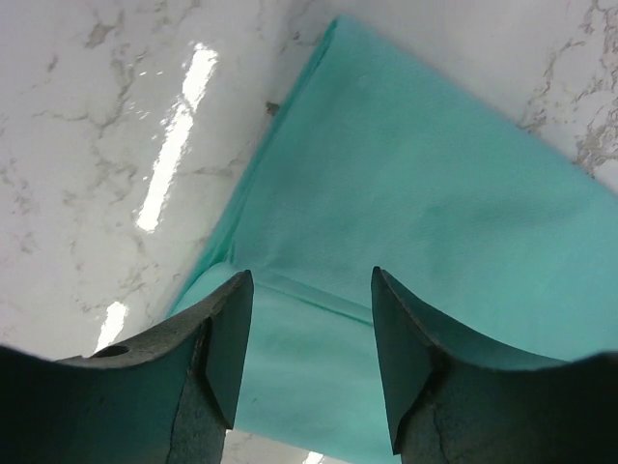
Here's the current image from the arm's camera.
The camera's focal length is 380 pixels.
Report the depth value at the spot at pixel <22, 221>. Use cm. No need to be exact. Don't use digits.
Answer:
seventeen centimetres
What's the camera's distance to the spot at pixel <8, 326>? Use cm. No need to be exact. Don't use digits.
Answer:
nineteen centimetres
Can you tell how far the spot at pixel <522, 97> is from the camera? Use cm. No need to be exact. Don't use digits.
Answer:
seventeen centimetres
